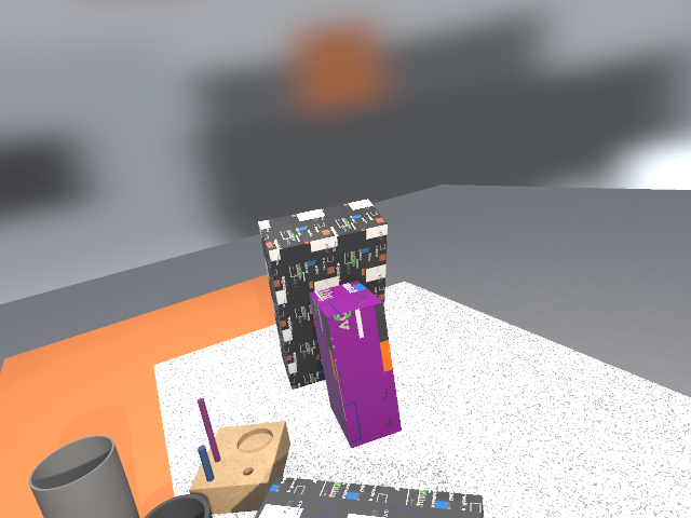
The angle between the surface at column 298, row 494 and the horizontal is 0 deg.
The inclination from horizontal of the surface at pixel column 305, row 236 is 24 deg.
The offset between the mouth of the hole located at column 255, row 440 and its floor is 5 mm.
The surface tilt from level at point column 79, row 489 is 90 deg.
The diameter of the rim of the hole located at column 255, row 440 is 32 mm.
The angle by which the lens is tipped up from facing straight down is 74 deg.
